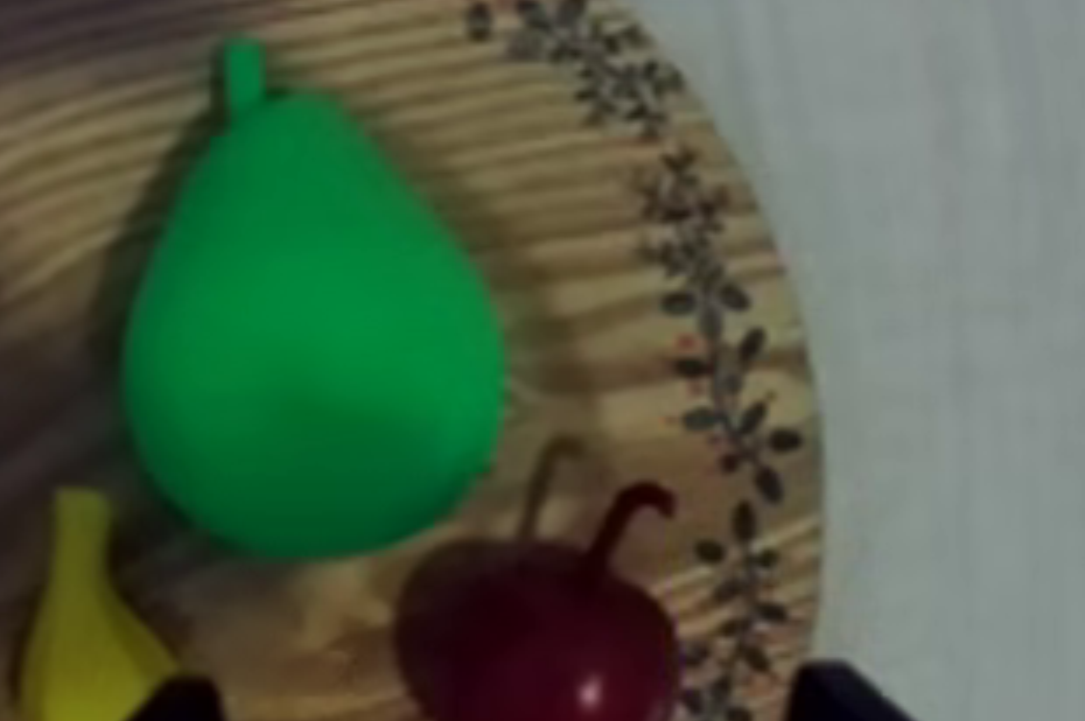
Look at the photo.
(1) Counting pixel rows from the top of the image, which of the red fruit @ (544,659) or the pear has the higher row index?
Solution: the red fruit
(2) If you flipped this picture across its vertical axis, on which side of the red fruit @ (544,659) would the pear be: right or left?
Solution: right
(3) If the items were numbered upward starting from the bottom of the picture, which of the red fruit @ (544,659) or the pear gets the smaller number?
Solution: the red fruit
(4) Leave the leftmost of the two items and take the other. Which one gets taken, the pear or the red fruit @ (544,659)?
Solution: the red fruit
